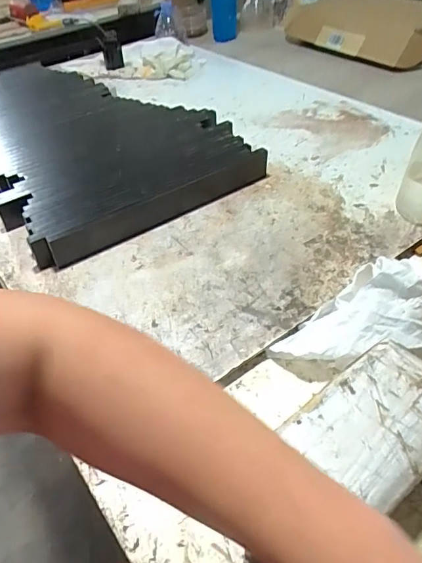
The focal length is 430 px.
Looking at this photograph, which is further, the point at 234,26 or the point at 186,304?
the point at 234,26

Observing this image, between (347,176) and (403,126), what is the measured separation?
0.725 ft

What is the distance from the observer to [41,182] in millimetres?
719

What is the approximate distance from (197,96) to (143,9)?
1.217m

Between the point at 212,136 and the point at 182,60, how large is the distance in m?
0.507

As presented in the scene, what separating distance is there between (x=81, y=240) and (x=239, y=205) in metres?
0.266

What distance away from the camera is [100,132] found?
33.03 inches

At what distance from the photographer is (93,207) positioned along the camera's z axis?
25.24 inches

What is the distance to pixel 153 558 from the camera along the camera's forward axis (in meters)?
0.357

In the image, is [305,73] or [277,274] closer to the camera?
[277,274]

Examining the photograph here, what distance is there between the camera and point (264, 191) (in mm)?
730

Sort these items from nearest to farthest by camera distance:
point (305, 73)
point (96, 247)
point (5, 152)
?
point (96, 247), point (5, 152), point (305, 73)

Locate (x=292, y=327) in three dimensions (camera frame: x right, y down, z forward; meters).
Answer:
(0.097, 0.055, 0.519)

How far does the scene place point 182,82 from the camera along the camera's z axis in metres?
1.115

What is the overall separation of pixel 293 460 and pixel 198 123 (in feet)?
2.443

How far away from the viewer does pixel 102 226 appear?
0.605 m

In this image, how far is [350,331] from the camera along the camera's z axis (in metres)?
0.469

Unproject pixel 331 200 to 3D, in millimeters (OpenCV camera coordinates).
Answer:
(194, -132, 706)

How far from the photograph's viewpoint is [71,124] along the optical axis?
893 millimetres

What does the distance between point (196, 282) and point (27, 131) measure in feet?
1.867

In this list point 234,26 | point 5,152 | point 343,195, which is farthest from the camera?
point 234,26

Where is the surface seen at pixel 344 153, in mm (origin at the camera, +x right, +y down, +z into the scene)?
(247, -238, 812)

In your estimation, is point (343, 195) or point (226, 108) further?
point (226, 108)
